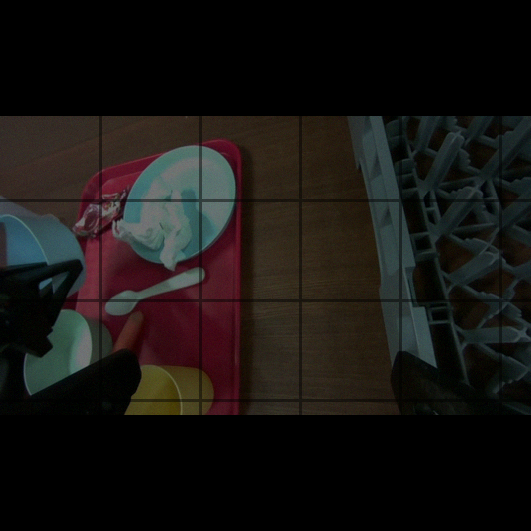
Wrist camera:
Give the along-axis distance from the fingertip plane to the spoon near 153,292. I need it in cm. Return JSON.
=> {"estimate_cm": 24.8}
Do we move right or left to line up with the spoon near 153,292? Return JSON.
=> {"estimate": "left"}
